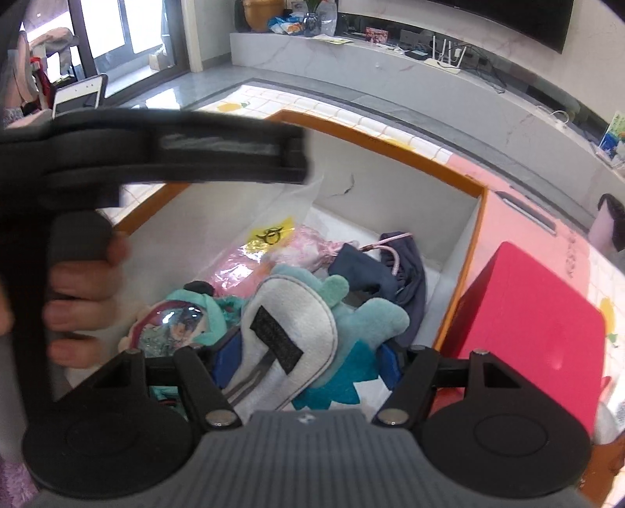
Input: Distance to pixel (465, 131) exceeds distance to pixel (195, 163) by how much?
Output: 1226 millimeters
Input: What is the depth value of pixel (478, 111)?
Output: 1170 millimeters
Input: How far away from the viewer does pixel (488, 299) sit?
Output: 141 millimeters
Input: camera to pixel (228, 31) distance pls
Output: 1775 millimeters
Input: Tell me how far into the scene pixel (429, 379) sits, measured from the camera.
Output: 72 millimeters
